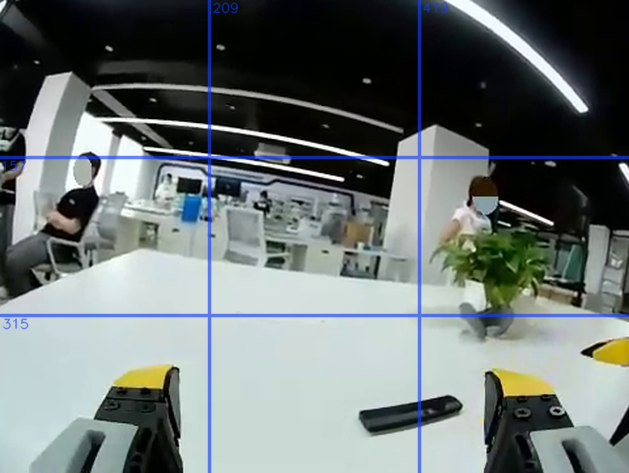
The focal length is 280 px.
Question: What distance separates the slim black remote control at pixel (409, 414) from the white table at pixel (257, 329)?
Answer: about 0.33 metres

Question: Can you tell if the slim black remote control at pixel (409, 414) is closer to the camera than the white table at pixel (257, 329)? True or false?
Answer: true

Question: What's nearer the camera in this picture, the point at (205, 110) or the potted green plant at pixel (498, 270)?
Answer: the potted green plant at pixel (498, 270)

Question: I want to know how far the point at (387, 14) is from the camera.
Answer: about 1.48 metres

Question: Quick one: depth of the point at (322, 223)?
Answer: about 3.57 metres

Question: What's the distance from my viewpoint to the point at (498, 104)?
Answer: about 2.11 metres

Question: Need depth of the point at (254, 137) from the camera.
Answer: about 4.95 metres

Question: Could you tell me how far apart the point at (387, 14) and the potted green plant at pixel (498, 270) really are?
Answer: about 1.92 metres

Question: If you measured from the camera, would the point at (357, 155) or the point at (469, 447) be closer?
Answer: the point at (469, 447)

